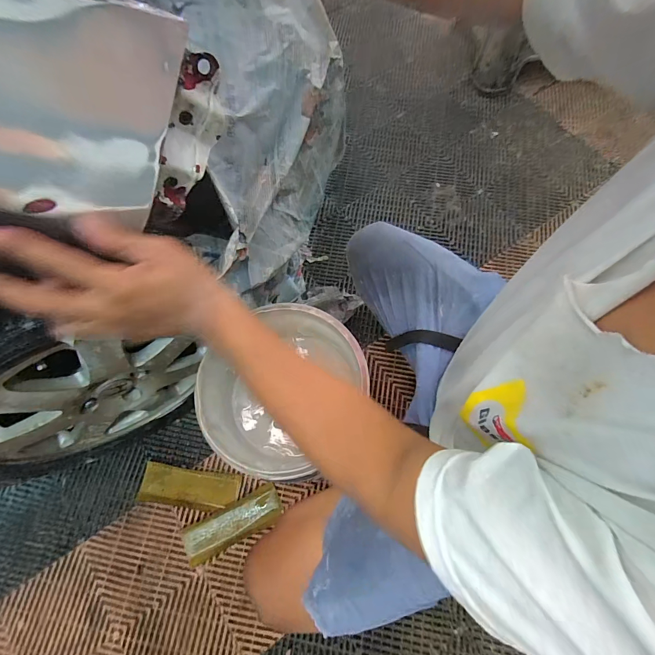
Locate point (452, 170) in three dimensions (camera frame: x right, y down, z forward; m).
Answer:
(0.414, -0.520, 1.119)

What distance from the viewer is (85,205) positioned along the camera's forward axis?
296 mm

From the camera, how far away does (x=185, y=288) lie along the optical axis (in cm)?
31.0

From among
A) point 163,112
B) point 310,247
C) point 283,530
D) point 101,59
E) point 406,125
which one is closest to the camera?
point 101,59

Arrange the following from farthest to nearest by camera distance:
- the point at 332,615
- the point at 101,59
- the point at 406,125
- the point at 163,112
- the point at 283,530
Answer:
the point at 406,125
the point at 283,530
the point at 332,615
the point at 163,112
the point at 101,59

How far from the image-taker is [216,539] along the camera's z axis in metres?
0.769

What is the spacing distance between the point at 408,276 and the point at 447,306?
9.1cm

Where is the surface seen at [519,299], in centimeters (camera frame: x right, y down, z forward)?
(17.8, -2.6, 31.4)

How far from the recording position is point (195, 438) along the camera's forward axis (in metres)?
0.862

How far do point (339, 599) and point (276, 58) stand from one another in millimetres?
757

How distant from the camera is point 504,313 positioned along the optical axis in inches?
13.50

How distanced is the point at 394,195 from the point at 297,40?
0.632m

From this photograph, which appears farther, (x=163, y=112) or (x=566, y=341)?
(x=163, y=112)

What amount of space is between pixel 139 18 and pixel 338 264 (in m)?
0.771

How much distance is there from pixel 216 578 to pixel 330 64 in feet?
3.520

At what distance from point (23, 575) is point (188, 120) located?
3.378 feet

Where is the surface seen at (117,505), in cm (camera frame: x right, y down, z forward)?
(-49.9, 42.5, 80.7)

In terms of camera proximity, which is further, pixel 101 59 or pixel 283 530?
pixel 283 530

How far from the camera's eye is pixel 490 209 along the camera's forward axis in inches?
41.75

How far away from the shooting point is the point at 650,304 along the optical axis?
19.4 centimetres

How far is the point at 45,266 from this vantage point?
26.2cm

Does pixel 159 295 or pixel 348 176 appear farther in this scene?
pixel 348 176

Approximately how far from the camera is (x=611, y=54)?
0.191 m
